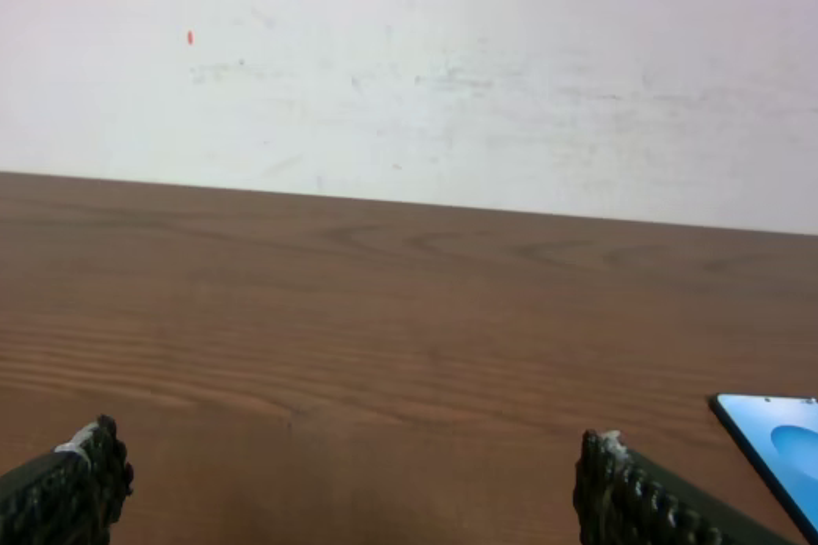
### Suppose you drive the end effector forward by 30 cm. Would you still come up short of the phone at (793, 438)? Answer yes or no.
No

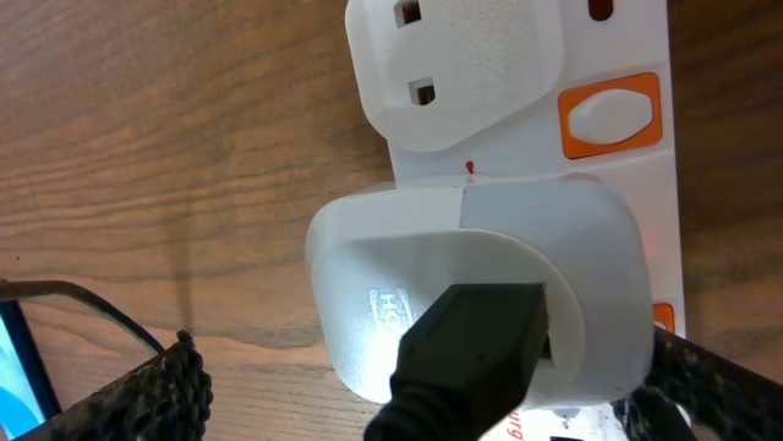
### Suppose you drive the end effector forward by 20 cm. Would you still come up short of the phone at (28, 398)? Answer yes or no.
No

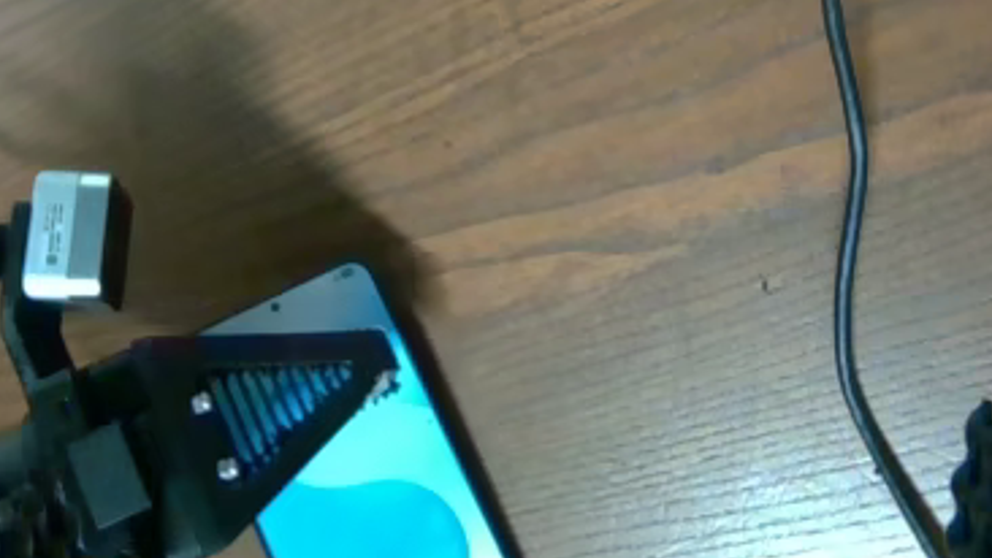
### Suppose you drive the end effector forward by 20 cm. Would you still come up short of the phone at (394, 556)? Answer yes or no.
No

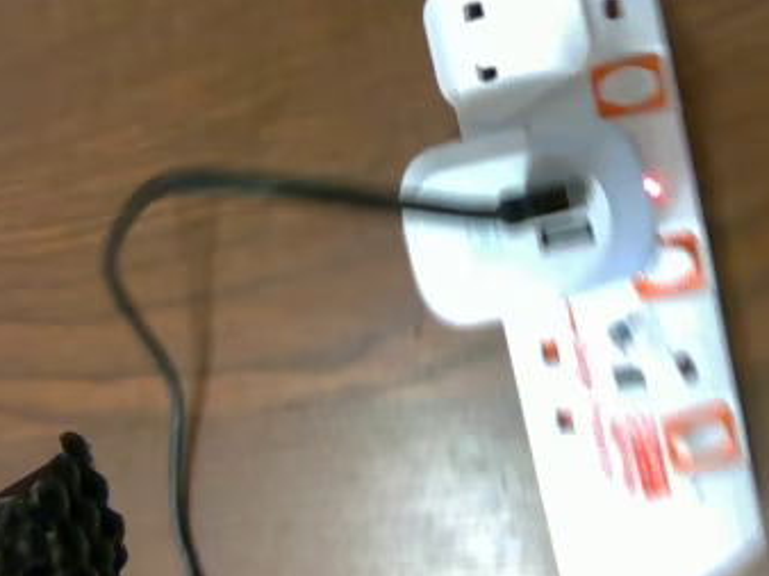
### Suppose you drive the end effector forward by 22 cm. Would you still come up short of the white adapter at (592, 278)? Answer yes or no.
No

